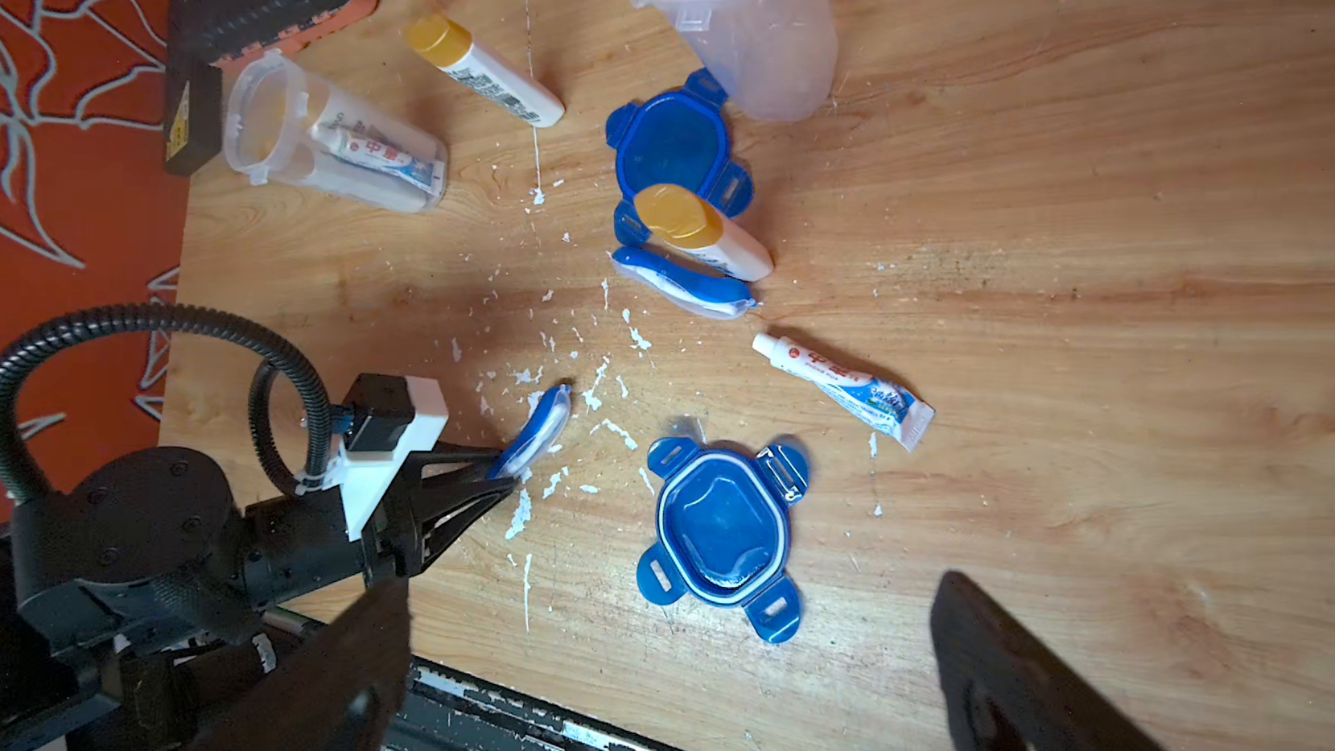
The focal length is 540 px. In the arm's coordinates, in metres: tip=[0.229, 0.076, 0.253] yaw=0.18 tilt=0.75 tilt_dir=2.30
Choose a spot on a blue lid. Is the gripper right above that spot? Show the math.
Blue lid: at (670, 138)
Spot straight below the gripper: (858, 457)
Offset right in the image ≈ -0.118 m
Offset up in the image ≈ 0.196 m
Image right, in the arm's axes = (cos(yaw), sin(yaw)) = (cos(0.18), sin(0.18)) = (0.984, 0.179)
Image up, in the arm's axes = (-sin(yaw), cos(yaw)) = (-0.179, 0.984)
Move = offset right * image right + offset up * image up = -0.118 * (0.984, 0.179) + 0.196 * (-0.179, 0.984) = (-0.151, 0.172) m
Goal = tip + move = (0.229, 0.076) + (-0.151, 0.172) = (0.078, 0.248) m
Length of the move = sqrt((-0.151)^2 + 0.172^2) = 0.229 m
Lined up (within 0.02 m)? 0.229 >= 0.02, so no
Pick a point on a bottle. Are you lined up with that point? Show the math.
Bottle: at (434, 35)
Spot straight below the gripper: (858, 457)
Offset right in the image ≈ -0.225 m
Offset up in the image ≈ 0.233 m
Image right, in the arm's axes = (cos(yaw), sin(yaw)) = (cos(0.18), sin(0.18)) = (0.984, 0.179)
Image up, in the arm's axes = (-sin(yaw), cos(yaw)) = (-0.179, 0.984)
Move = offset right * image right + offset up * image up = -0.225 * (0.984, 0.179) + 0.233 * (-0.179, 0.984) = (-0.263, 0.189) m
Goal = tip + move = (0.229, 0.076) + (-0.263, 0.189) = (-0.034, 0.265) m
Length of the move = sqrt((-0.263)^2 + 0.189^2) = 0.324 m
Lined up (within 0.02 m)? 0.324 >= 0.02, so no
